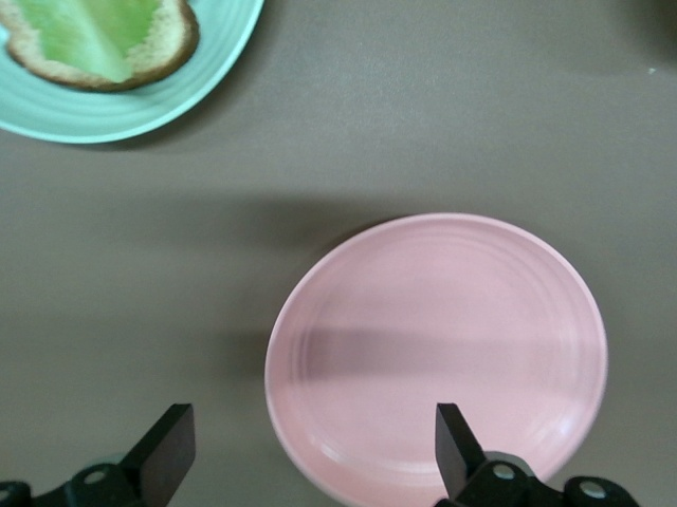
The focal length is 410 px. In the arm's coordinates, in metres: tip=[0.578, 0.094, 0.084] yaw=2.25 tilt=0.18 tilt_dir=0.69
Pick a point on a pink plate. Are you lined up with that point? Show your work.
Pink plate: pixel (442, 306)
Where the gripper would land: (323, 327)
Offset right in the image ≈ 0.072 m
Offset up in the image ≈ 0.008 m
Image right, in the arm's axes = (cos(yaw), sin(yaw)) = (cos(2.25), sin(2.25)) = (-0.628, 0.778)
Image up, in the arm's axes = (-sin(yaw), cos(yaw)) = (-0.778, -0.628)
Move = offset right * image right + offset up * image up = 0.072 * (-0.628, 0.778) + 0.008 * (-0.778, -0.628) = (-0.051, 0.051) m
New position = tip + move = (0.578, 0.094) + (-0.051, 0.051) = (0.527, 0.145) m
Length of the move = sqrt((-0.051)^2 + 0.051^2) = 0.072 m
Lined up (within 0.02 m)? 0.072 >= 0.02, so no
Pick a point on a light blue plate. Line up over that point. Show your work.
Light blue plate: pixel (40, 110)
Where the gripper would land: (323, 327)
Offset right in the image ≈ -0.143 m
Offset up in the image ≈ 0.125 m
Image right, in the arm's axes = (cos(yaw), sin(yaw)) = (cos(2.25), sin(2.25)) = (-0.628, 0.778)
Image up, in the arm's axes = (-sin(yaw), cos(yaw)) = (-0.778, -0.628)
Move = offset right * image right + offset up * image up = -0.143 * (-0.628, 0.778) + 0.125 * (-0.778, -0.628) = (-0.007, -0.190) m
New position = tip + move = (0.578, 0.094) + (-0.007, -0.190) = (0.571, -0.096) m
Length of the move = sqrt((-0.007)^2 + (-0.190)^2) = 0.190 m
Lined up before the move (within 0.02 m)? 0.190 >= 0.02, so no
